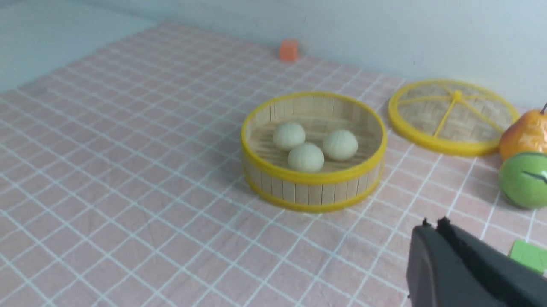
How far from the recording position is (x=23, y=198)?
0.597m

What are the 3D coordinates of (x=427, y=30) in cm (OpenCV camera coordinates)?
(28.3, -25.4, 75.4)

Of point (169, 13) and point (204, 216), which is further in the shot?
point (169, 13)

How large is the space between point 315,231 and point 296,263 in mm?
57

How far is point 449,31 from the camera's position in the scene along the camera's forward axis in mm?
733

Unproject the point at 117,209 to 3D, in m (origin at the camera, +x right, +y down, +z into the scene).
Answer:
(-0.239, 0.072, 0.567)

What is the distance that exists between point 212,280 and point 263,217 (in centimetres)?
11.5

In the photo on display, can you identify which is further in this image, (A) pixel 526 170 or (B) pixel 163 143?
(B) pixel 163 143

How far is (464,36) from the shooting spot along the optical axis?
72.4 centimetres

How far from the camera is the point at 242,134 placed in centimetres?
57.9

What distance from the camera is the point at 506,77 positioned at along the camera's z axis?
0.725m

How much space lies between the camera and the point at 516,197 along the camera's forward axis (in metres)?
0.517

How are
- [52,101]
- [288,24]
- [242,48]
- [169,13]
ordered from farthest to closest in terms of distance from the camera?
[169,13], [242,48], [288,24], [52,101]

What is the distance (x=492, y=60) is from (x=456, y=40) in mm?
76

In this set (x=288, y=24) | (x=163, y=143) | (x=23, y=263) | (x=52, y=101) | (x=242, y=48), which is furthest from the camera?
(x=242, y=48)

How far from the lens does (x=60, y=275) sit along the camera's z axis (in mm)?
482

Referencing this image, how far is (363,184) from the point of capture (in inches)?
21.37

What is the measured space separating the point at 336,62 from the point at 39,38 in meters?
0.873

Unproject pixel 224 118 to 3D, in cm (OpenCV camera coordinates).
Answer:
(-11.1, -8.2, 75.2)

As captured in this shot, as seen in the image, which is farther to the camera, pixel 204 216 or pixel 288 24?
pixel 288 24

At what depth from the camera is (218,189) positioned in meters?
0.594

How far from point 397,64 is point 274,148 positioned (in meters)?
0.379

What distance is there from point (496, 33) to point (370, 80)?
9.90 inches
